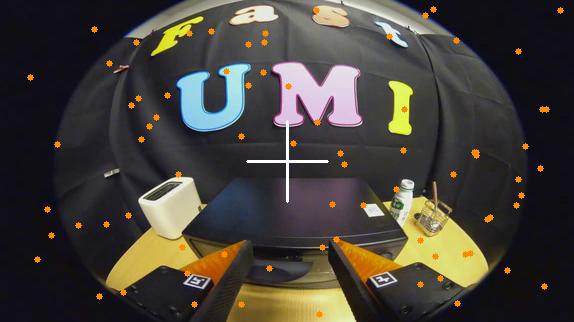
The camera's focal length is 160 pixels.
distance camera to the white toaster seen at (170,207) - 35.8 cm
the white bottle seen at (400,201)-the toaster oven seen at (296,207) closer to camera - the toaster oven
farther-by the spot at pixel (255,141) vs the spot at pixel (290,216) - 41.2 cm
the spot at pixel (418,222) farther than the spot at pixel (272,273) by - 23.4 cm
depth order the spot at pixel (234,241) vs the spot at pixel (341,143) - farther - the spot at pixel (341,143)
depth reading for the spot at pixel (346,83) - 58.1 cm
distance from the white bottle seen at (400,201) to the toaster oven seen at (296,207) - 28.9 cm
